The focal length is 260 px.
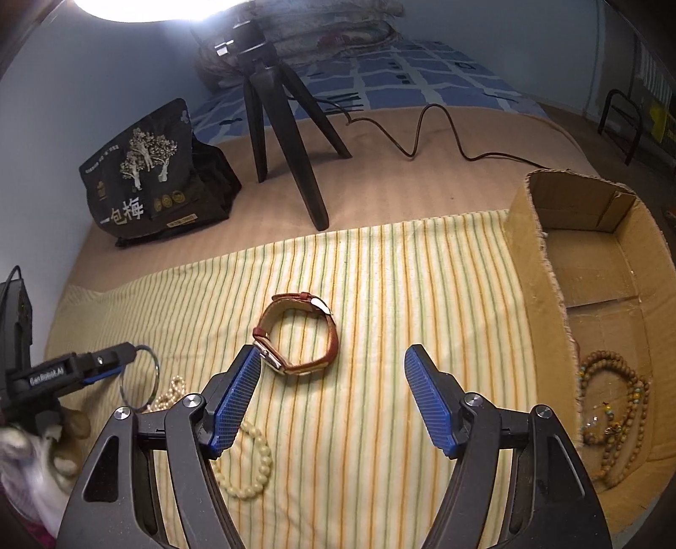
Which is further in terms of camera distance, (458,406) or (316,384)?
(316,384)

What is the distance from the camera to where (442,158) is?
25.5 centimetres

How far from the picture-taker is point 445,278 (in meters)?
0.181

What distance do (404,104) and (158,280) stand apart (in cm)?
46.1

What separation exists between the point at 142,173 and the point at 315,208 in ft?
0.707

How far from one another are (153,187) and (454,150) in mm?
358

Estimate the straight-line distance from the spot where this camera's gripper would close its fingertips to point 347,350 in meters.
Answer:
0.044

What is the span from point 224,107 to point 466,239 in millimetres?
747

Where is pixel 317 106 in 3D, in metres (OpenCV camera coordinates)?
(-0.015, -0.178, 0.223)

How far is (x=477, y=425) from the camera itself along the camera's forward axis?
58 mm

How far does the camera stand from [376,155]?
280 millimetres

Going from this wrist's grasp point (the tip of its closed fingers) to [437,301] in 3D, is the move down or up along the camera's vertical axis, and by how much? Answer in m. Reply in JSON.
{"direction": "up", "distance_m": 0.022}

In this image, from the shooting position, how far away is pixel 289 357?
0.586 feet

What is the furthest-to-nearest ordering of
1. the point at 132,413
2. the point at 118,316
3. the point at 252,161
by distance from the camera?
the point at 252,161 > the point at 118,316 > the point at 132,413

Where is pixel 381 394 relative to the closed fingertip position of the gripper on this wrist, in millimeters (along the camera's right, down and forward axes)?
(30, 35, 22)

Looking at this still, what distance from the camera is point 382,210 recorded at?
233mm

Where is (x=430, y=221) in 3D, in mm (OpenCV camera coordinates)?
(83, -50, 205)

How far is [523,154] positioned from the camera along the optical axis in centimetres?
23.8

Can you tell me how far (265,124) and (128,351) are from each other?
43.2cm

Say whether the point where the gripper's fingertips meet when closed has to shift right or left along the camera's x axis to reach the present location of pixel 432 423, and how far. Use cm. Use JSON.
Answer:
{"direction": "right", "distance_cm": 3.3}

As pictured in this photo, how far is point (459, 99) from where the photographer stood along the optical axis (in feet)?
1.173

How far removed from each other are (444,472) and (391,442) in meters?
0.041

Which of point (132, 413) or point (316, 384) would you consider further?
point (316, 384)

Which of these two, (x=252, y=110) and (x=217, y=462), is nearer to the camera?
(x=217, y=462)

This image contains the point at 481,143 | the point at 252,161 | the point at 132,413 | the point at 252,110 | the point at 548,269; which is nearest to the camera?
the point at 132,413

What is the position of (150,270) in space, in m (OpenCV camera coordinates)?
(-0.225, -0.012, 0.264)

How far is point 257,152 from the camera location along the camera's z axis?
26.3cm
